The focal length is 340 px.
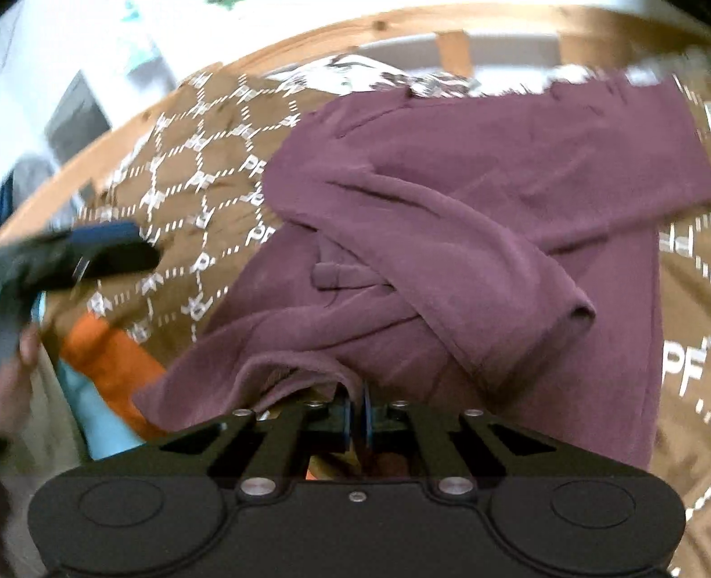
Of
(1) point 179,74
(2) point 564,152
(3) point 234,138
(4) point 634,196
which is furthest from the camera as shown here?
(1) point 179,74

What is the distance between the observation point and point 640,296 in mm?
152

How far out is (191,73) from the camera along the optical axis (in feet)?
2.127

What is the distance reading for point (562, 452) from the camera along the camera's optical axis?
6.0 centimetres

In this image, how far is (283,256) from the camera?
0.983 feet

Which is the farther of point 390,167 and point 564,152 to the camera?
point 390,167

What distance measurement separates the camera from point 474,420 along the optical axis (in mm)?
81

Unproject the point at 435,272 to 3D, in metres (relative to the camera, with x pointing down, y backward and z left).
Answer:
(-0.011, -0.207, -0.050)

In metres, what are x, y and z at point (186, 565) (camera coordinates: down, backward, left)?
(0.039, -0.031, 0.024)

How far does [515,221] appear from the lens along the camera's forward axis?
0.770 ft

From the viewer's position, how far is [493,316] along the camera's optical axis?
17.5cm

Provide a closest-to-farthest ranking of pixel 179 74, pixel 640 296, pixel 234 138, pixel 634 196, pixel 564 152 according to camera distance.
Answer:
pixel 640 296
pixel 634 196
pixel 564 152
pixel 234 138
pixel 179 74

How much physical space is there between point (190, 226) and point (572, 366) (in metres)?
0.398

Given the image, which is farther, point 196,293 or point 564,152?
point 196,293

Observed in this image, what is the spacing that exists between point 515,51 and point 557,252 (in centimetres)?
39.2

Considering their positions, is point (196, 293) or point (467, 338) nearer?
point (467, 338)

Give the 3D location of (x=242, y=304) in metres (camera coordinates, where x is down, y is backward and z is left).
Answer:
(0.012, -0.274, 0.096)

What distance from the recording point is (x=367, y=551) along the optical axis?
3.8 centimetres

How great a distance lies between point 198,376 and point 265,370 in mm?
53

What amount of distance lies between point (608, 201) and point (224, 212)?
0.383 meters

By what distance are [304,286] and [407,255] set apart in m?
0.087

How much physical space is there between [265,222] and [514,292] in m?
0.270

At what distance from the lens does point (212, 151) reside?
0.405 m
